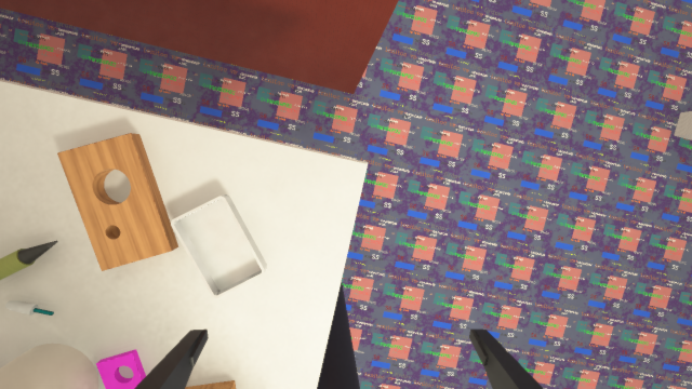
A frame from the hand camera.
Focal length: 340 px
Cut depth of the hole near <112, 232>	1.0 cm
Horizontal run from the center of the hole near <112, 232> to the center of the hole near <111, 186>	4.3 cm
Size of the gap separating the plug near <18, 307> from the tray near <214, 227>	15.0 cm
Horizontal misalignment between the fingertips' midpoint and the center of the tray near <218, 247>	10.9 cm
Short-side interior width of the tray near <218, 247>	5.3 cm
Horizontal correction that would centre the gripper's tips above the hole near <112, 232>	20.5 cm
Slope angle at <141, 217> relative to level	0°
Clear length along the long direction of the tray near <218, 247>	8.4 cm
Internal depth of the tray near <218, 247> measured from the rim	1.5 cm
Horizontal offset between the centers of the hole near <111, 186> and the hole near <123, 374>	19.3 cm
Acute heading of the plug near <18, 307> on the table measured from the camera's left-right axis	15°
